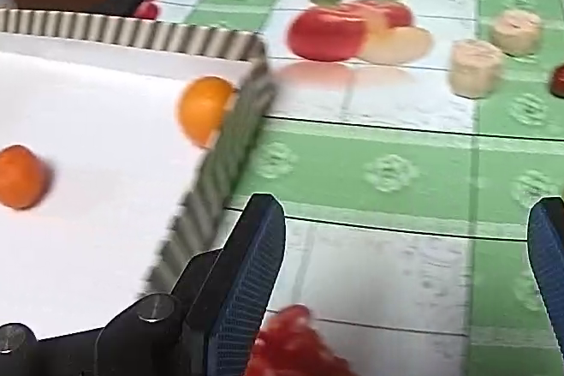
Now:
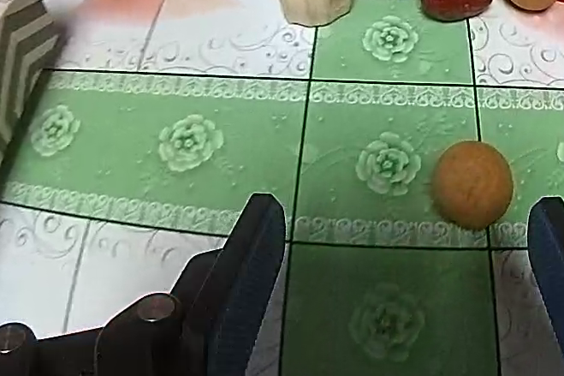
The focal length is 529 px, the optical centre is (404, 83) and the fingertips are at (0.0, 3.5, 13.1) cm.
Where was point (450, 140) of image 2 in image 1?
out of view
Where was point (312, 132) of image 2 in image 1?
[482, 168]
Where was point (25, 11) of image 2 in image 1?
[259, 69]
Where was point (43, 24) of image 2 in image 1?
[266, 81]
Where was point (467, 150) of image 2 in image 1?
out of view
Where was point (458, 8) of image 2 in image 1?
out of view
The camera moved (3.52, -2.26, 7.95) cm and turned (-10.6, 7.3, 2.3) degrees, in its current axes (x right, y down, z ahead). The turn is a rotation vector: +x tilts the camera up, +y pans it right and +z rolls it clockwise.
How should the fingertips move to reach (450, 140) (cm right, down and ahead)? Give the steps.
In image 1: out of view, so can't triangulate
Depth: about 17.2 cm
Right of the camera = (x - centre x) * depth / focal length = (450 - 404) * 17.2 / 529 = 1.5 cm
Down from the camera = (y - centre y) * depth / focal length = (140 - 83) * 17.2 / 529 = 1.9 cm
From the fingertips = (right, down, depth) - fingertips = (1.5, 1.9, 17.2) - (0.0, 3.5, 13.1) = (1.5, -1.6, 4.1) cm
Between the fingers? no
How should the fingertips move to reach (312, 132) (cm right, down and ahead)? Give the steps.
In image 1: (482, 168)
Lens distortion: small
Corrected for the turn = (482, 168) rotated by (10.6, -7.3, -2.3) degrees = (415, 67)
Shift in x = 415 - 312 = 103 px
Pixels from centre = 415 - 404 = 11 px
Depth = (focal length * move right - pixels from centre * move ahead) / shift = (529 * 3.52 - 11 * 7.95) / 103 = (1862.08 - 87.45) / 103 = 1774.63 / 103 = 17.2 cm
Right of the camera = (x - centre x) * depth / focal length = (312 - 404) * 17.2 / 529 = -3.0 cm
Down from the camera = (y - centre y) * depth / focal length = (132 - 83) * 17.2 / 529 = 1.6 cm
From the fingertips = (right, down, depth) - fingertips = (-3.0, 1.6, 17.2) - (0.0, 3.5, 13.1) = (-3.0, -1.9, 4.1) cm
Between the fingers? no
